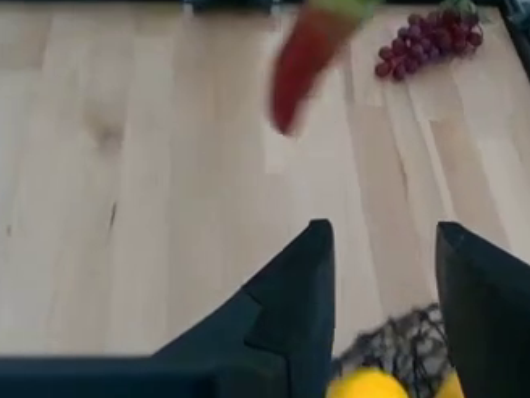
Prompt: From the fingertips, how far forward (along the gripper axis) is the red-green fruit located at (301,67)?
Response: Looks like 164 millimetres.

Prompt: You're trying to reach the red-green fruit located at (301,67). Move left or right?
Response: Left!

